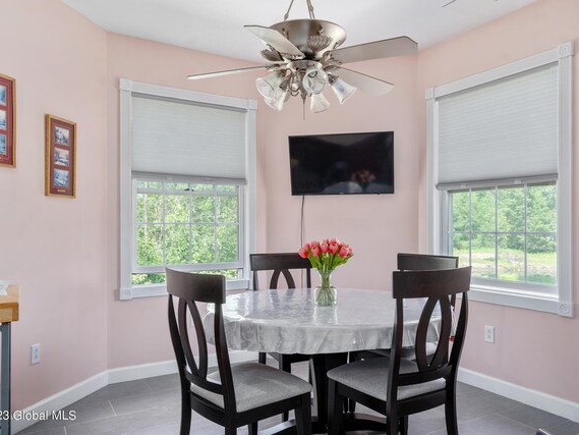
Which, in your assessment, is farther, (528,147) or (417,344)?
(528,147)

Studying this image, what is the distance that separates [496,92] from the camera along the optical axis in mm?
3261

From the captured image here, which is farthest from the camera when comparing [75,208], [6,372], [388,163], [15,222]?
[388,163]

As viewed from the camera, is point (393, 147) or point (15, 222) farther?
point (393, 147)

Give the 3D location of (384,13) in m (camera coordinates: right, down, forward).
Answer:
(0.69, -1.48, 3.18)

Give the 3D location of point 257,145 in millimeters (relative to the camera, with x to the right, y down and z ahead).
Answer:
(-294, -676, 4119)

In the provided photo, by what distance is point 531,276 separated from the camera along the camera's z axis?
3.11 meters

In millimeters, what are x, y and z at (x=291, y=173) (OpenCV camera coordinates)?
(19, -402, 4035)

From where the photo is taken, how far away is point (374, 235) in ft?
13.1

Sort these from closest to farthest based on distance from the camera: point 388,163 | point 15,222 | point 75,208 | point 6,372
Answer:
point 6,372 < point 15,222 < point 75,208 < point 388,163

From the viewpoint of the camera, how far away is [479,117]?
11.1 ft

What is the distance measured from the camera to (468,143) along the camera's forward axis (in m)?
3.45

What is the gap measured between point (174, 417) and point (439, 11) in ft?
10.8

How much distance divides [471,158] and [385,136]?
30.3 inches

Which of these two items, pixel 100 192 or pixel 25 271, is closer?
pixel 25 271

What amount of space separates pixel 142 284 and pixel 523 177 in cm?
305

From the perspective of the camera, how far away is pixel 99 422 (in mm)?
2748

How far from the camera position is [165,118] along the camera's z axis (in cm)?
370

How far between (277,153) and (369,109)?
0.94 m

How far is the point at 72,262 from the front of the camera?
3.13 metres

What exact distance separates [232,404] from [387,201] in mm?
2594

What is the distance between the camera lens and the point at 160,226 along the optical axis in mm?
3756

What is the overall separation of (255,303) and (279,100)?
107 cm
